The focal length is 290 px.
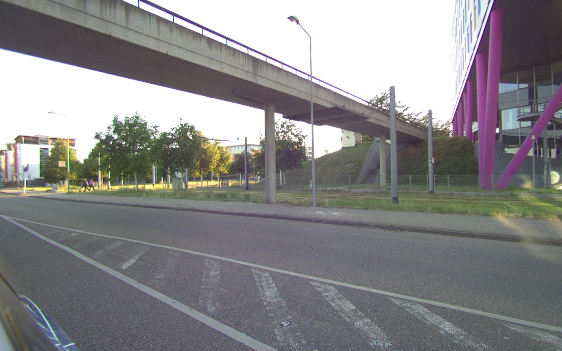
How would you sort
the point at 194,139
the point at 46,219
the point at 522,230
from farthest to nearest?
the point at 194,139, the point at 46,219, the point at 522,230

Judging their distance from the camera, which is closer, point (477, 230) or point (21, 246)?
point (21, 246)

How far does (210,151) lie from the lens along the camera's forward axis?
55.2 meters

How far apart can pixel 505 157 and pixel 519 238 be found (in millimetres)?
29377

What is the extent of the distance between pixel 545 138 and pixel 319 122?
2365cm

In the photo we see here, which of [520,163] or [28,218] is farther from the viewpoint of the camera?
[520,163]

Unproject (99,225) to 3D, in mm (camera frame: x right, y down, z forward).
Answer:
(-5954, 1675, 9823)

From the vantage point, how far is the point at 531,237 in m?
7.00

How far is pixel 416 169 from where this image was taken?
34.2m

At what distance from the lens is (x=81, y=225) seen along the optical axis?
32.4 ft

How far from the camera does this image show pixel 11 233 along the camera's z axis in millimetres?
8323

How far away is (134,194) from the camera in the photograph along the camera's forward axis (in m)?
25.4

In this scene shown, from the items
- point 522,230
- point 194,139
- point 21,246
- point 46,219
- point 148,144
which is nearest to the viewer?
point 21,246

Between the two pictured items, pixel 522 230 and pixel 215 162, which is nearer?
pixel 522 230

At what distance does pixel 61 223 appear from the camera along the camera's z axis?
10.3 m

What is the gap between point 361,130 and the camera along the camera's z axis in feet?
94.9

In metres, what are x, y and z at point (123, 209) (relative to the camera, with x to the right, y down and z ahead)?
(-8.32, 1.85, 15.85)

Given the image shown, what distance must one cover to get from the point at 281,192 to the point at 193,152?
34.4 ft

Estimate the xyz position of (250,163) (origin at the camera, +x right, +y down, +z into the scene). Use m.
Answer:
(-3.66, -1.56, 41.30)

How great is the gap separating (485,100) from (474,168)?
7690 millimetres

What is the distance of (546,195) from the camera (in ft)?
58.5

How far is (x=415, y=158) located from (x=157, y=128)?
29.9 metres

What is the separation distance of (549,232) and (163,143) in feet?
73.2
